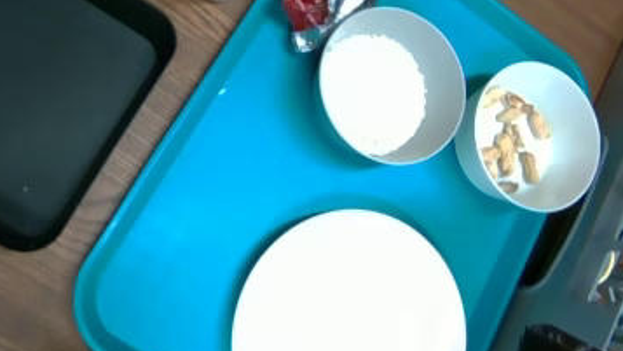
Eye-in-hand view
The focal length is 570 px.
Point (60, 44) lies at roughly 15.3 inches from the camera.
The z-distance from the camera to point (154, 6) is 15.4 inches.
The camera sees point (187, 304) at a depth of 16.0 inches.
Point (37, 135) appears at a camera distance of 14.9 inches.
